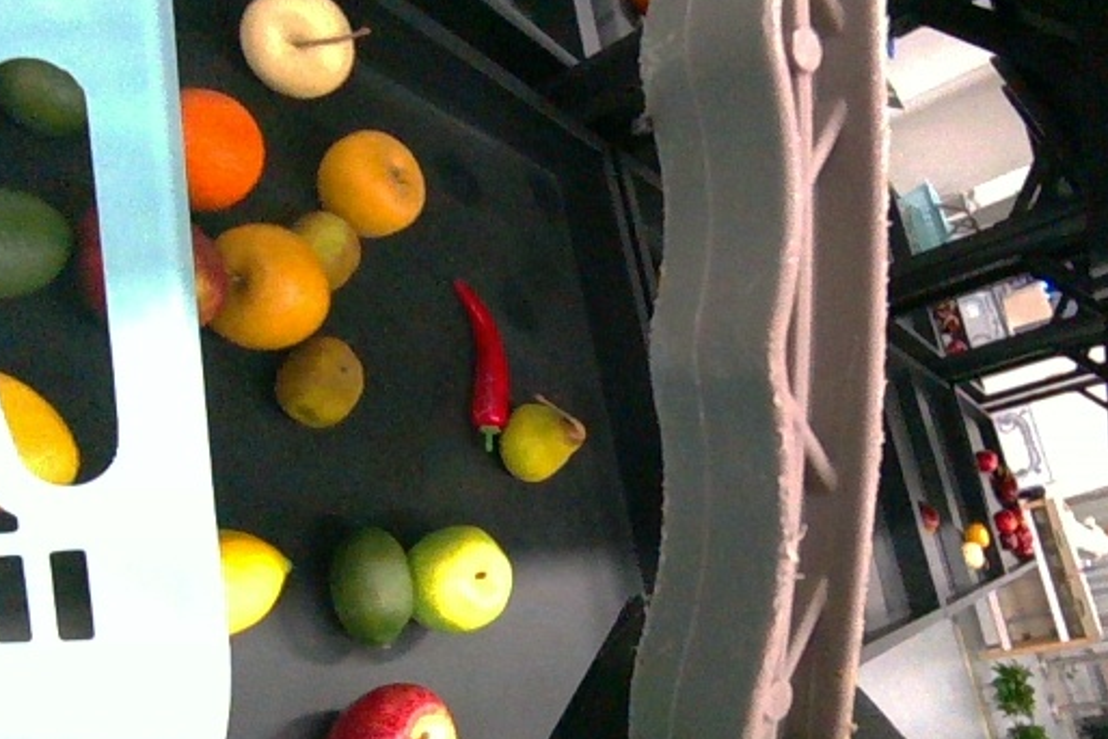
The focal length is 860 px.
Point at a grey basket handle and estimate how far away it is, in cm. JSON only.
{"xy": [147, 323], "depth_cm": 21.6}
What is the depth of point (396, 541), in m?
0.601
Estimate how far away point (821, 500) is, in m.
0.068
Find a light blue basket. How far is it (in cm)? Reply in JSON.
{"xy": [152, 500], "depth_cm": 22.6}
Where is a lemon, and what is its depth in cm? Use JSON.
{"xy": [249, 580], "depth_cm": 47.1}
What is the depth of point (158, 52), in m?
0.216
